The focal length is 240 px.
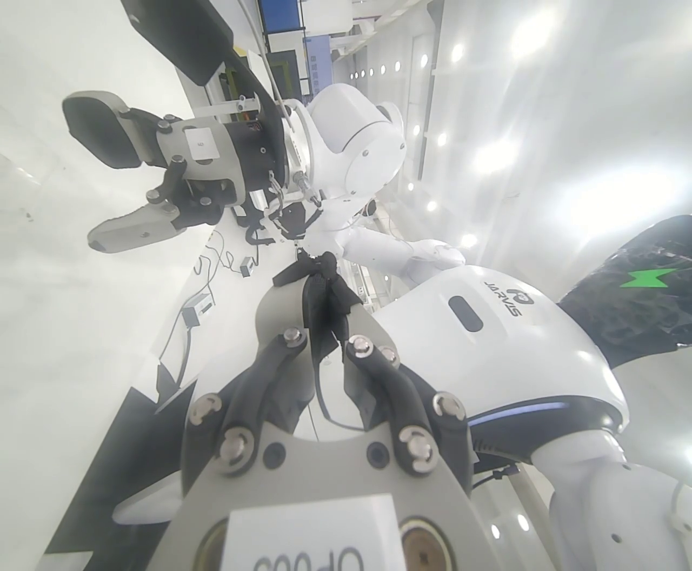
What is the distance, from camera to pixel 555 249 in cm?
348.3

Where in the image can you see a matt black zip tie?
(326, 264)

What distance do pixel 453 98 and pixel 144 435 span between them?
6317mm

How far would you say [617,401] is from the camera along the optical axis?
0.281 metres

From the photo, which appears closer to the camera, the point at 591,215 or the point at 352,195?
the point at 352,195

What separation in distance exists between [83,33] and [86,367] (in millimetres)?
450

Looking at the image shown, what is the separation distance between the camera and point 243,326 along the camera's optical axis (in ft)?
7.549

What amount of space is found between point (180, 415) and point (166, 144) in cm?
60.0

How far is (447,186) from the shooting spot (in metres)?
5.171

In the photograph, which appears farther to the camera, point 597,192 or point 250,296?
point 597,192

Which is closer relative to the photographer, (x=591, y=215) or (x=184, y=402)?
(x=184, y=402)

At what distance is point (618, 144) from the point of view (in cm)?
275.6

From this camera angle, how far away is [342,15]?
5128 mm

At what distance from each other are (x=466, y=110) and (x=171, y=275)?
5808 millimetres

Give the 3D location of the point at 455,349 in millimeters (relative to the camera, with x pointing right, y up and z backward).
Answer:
(170, -90, -333)

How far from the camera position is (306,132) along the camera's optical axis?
20.9cm

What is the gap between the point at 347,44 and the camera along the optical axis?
5814mm

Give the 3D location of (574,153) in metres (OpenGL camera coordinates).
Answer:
(3.138, 1.687, -3.123)
